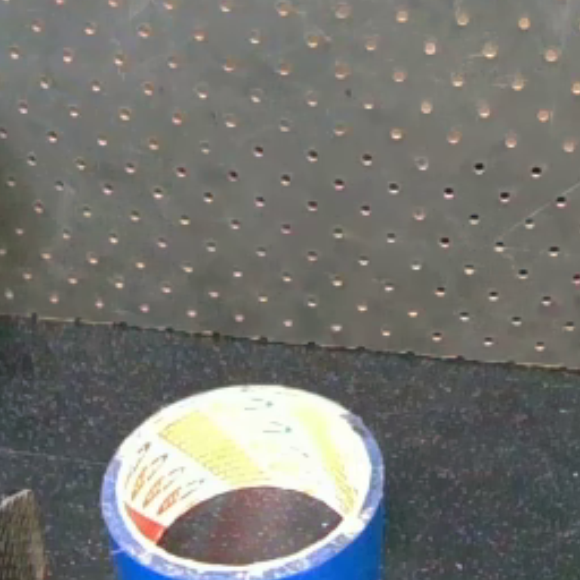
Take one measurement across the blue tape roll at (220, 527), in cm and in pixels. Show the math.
Real size: about 8.3 cm
Endpoints: (107, 527), (384, 527)
Size in the image = 384 - 107 = 277 px
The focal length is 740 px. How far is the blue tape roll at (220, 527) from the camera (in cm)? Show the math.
Depth = focal length * real size / size in the image = 740 * 8.3 / 277 = 22.2 cm
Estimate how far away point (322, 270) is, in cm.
37.1
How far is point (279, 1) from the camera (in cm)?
31.9
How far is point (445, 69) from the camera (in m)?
0.319
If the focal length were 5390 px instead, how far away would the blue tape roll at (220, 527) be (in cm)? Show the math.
Depth = focal length * real size / size in the image = 5390 * 8.3 / 277 = 161.5 cm
